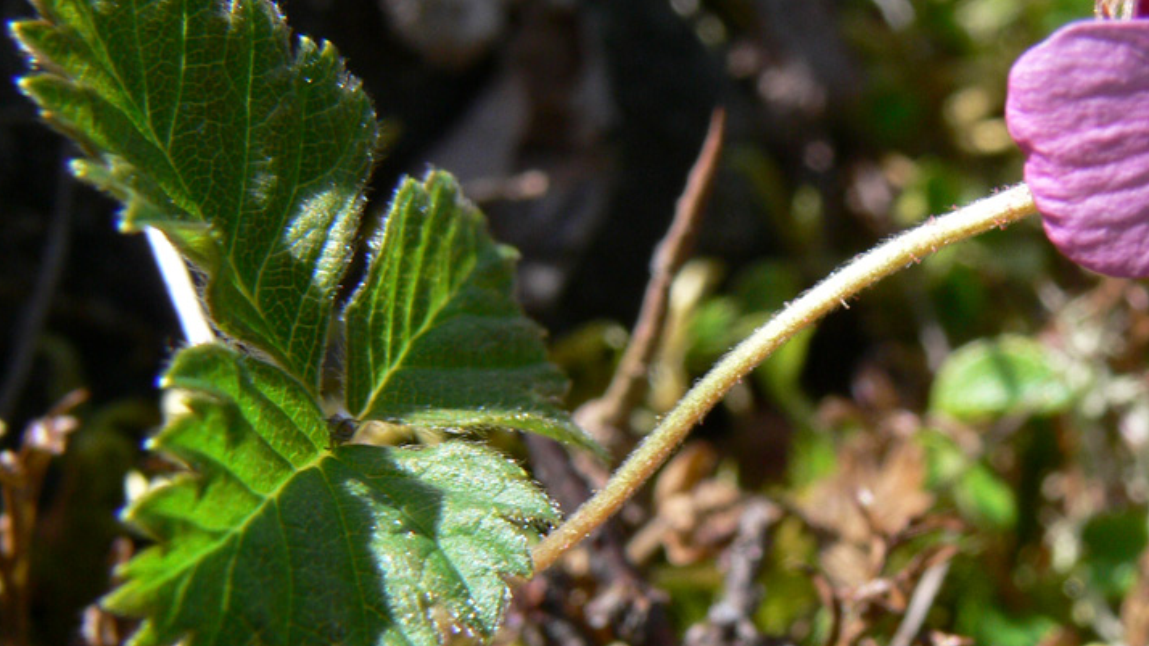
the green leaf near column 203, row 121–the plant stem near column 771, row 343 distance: 26 millimeters
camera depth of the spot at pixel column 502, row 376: 81 millimeters
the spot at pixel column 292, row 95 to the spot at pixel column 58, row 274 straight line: 43 millimeters
